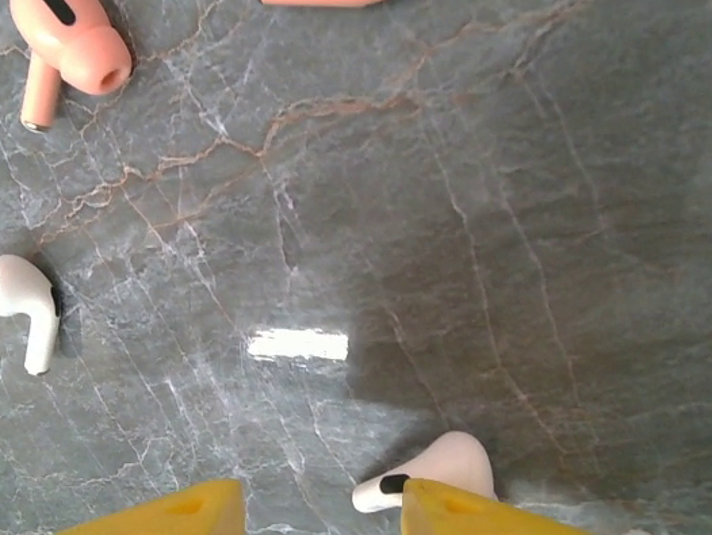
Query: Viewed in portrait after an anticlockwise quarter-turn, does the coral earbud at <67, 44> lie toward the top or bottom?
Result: Bottom.
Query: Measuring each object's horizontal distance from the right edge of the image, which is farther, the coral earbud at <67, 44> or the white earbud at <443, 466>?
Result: The coral earbud.
